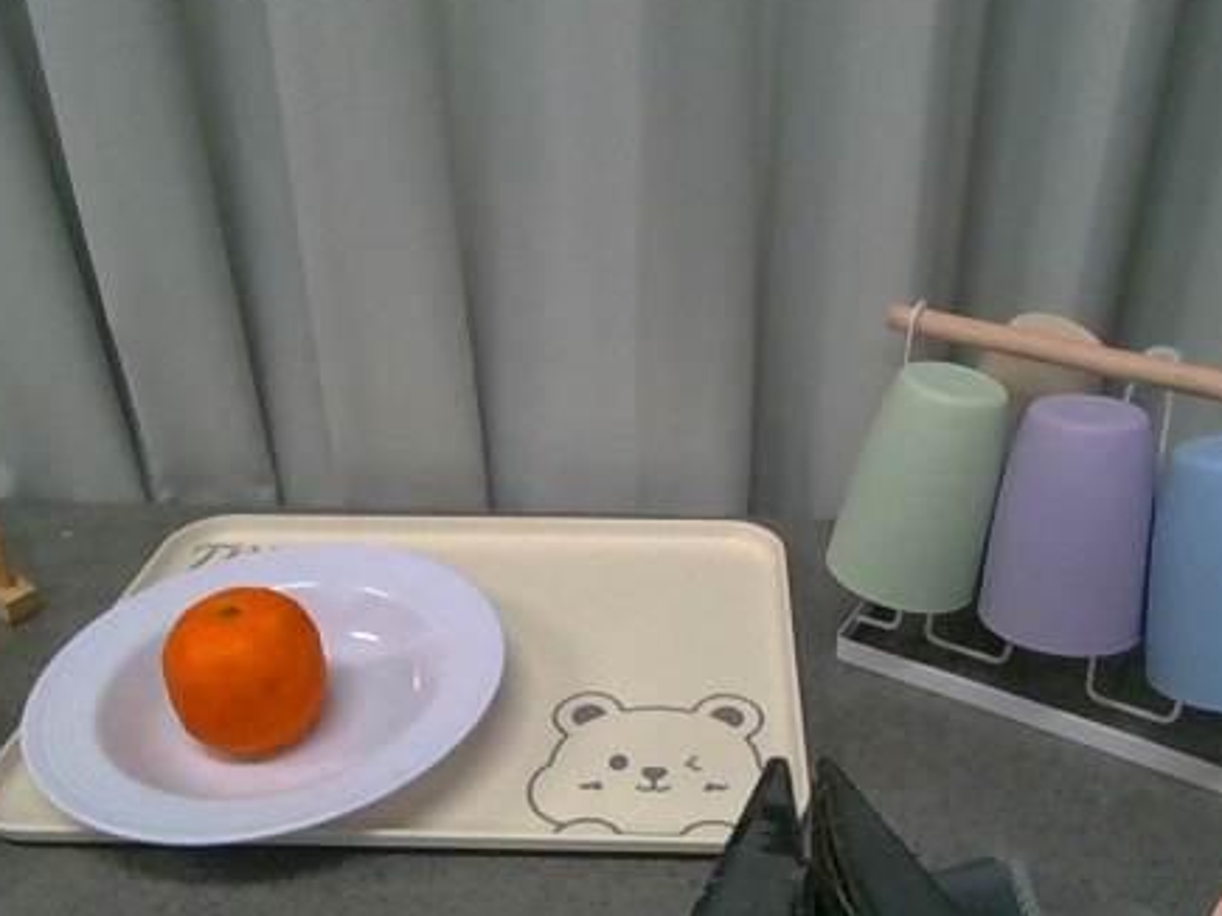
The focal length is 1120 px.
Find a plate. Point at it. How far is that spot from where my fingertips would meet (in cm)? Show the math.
Where the fingertips would meet: pixel (769, 785), depth ≈ 10.0 cm
Plate: pixel (414, 639), depth ≈ 59.9 cm
Ahead = object depth - fingertip depth = 59.9 - 10.0 = 49.9 cm
Right of the fingertips ≈ -15.1 cm
Down from the fingertips ≈ 3.4 cm
Total distance = √(ahead² + right² + down²) = √(49.9² + (-15.1)² + 3.4²) = 52.2 cm
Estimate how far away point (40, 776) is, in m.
0.471
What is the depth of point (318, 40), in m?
0.582
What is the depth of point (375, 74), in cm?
59.5
